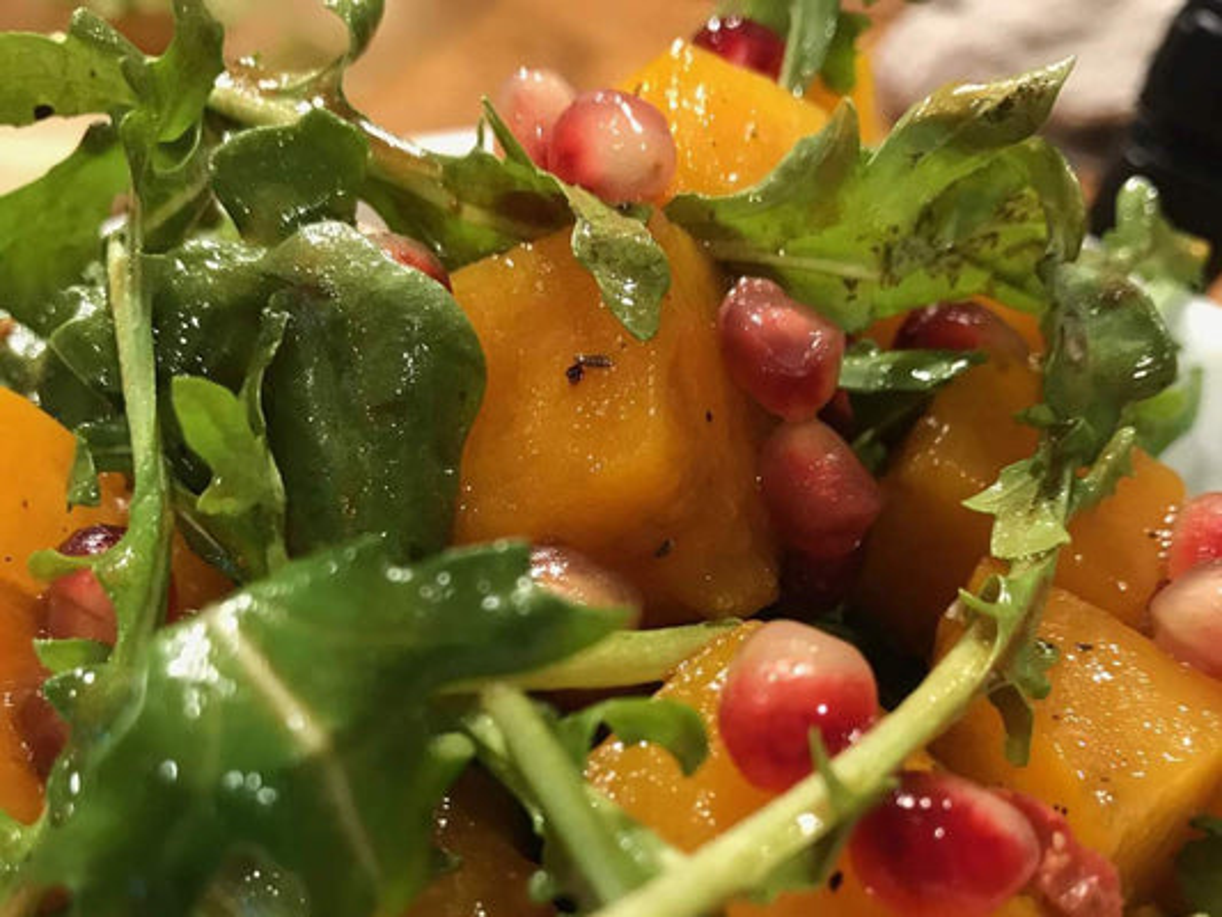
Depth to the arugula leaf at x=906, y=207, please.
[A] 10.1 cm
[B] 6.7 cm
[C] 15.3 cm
[C] 15.3 cm
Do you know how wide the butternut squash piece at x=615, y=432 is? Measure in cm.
2.0 cm
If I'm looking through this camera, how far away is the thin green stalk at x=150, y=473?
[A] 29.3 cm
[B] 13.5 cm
[B] 13.5 cm
